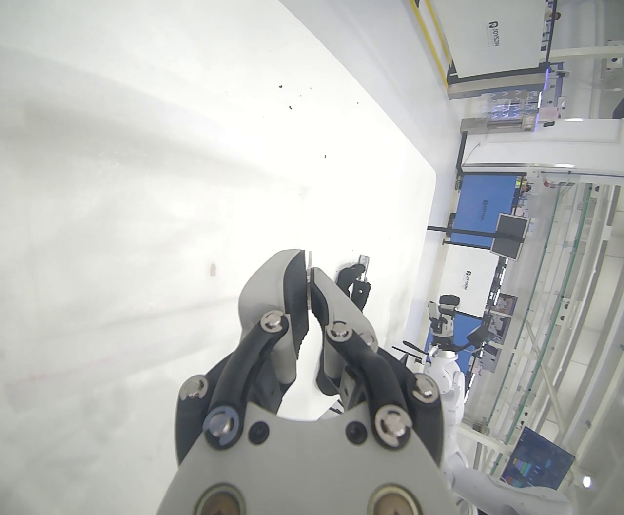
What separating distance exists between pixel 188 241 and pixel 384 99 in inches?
90.96

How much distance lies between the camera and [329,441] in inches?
2.23

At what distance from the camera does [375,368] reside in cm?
7.5

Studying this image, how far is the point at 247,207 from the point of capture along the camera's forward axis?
0.219 metres

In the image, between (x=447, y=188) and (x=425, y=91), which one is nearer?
(x=425, y=91)

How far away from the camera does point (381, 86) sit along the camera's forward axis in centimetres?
181.3

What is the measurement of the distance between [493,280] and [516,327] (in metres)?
1.467

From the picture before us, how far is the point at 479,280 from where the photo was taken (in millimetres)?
4058

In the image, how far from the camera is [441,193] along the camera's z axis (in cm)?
368.9

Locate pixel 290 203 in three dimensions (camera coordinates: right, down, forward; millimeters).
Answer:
(-20, -75, 268)

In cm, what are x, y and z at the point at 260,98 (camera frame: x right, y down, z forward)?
(-4.5, -16.1, 21.5)

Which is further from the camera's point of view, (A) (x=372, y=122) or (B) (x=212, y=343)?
(A) (x=372, y=122)

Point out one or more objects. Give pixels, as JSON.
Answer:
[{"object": "key", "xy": [309, 259]}]

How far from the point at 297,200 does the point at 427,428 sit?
25.5cm

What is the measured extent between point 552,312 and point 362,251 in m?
5.969

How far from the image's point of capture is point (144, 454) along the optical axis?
200 mm

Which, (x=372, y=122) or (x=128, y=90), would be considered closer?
(x=128, y=90)

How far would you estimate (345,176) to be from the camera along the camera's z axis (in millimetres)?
356
